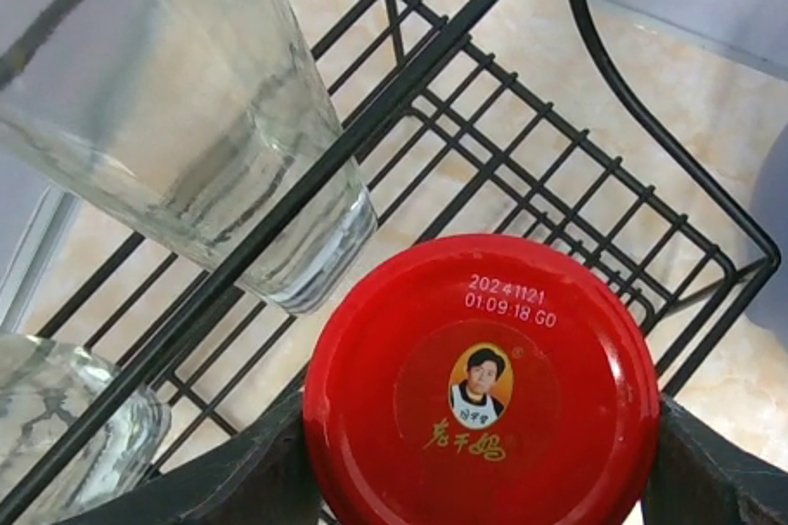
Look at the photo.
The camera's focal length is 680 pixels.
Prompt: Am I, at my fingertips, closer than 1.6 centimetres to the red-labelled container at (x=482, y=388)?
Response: nope

